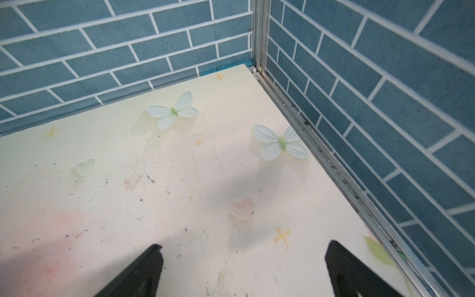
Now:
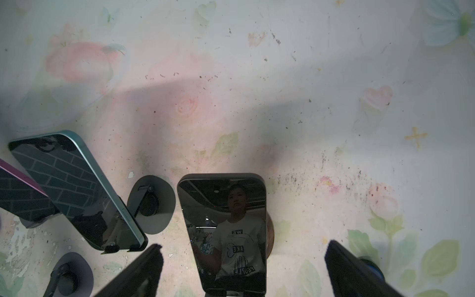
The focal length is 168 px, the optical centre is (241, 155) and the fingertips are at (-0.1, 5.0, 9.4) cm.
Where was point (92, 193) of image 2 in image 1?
out of view
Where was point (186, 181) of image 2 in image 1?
out of view
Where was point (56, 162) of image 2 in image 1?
out of view
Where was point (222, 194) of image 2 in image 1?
out of view
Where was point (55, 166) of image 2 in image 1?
out of view
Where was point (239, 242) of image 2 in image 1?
out of view
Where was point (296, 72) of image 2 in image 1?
[170, 204]
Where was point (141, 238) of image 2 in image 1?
out of view
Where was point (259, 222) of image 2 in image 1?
out of view
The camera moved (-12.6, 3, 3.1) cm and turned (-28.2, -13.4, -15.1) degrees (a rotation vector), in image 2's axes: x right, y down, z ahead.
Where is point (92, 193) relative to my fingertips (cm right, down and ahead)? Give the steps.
In image 1: out of view, so can't triangulate
Depth by eye ~ 17.3 cm
Right of the camera ~ -15.5 cm
Down from the camera ~ 3.7 cm
Offset = (right, down, depth) - fingertips = (-15.5, 3.7, 17.3) - (-0.1, 5.0, 9.4) = (-15.4, -1.3, 7.9) cm
Is that point where the fingertips would close? no
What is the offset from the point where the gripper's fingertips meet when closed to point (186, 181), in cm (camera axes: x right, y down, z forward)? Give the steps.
In image 1: out of view, so can't triangulate
Depth by eye ~ 12.6 cm
Right of the camera ~ -4.1 cm
Down from the camera ~ 1.8 cm
Offset = (right, down, depth) - fingertips = (-4.1, 1.8, 12.6) - (-0.1, 5.0, 9.4) = (-4.0, -3.2, 3.2) cm
Is that point where the fingertips would close? no
